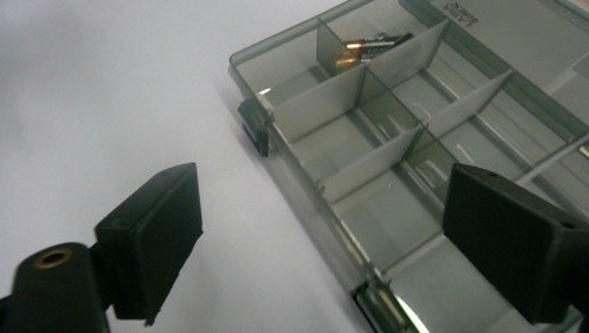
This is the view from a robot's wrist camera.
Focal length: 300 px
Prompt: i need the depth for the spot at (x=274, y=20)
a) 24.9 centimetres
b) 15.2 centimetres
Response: a) 24.9 centimetres

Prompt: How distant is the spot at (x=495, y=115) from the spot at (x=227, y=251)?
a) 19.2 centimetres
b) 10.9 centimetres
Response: a) 19.2 centimetres

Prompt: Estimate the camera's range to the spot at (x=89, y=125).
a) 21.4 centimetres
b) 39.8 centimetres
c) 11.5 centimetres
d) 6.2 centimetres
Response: a) 21.4 centimetres

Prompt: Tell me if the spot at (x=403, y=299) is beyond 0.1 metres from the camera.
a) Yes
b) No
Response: a) Yes

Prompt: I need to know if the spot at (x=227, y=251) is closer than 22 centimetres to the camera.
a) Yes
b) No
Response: a) Yes

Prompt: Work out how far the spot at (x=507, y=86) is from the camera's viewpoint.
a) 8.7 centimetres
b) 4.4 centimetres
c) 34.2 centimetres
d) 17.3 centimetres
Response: d) 17.3 centimetres

